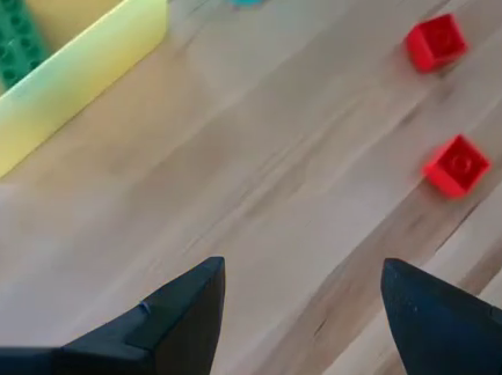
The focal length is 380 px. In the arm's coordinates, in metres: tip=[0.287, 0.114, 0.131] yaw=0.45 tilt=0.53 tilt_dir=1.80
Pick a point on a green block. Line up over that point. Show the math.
Green block: at (7, 42)
Spot straight below the gripper: (264, 277)
Offset right in the picture: about -0.164 m
Offset up in the picture: about 0.145 m
Picture right, in the arm's axes = (cos(yaw), sin(yaw)) = (cos(0.45), sin(0.45)) = (0.900, 0.435)
Picture up, in the arm's axes = (-sin(yaw), cos(yaw)) = (-0.435, 0.900)
Move = offset right * picture right + offset up * picture up = -0.164 * (0.900, 0.435) + 0.145 * (-0.435, 0.900) = (-0.211, 0.059) m
Goal = tip + move = (0.287, 0.114) + (-0.211, 0.059) = (0.076, 0.173) m
Length of the move = sqrt((-0.211)^2 + 0.059^2) = 0.219 m
Lined up before the move (within 0.02 m)? 0.219 >= 0.02, so no
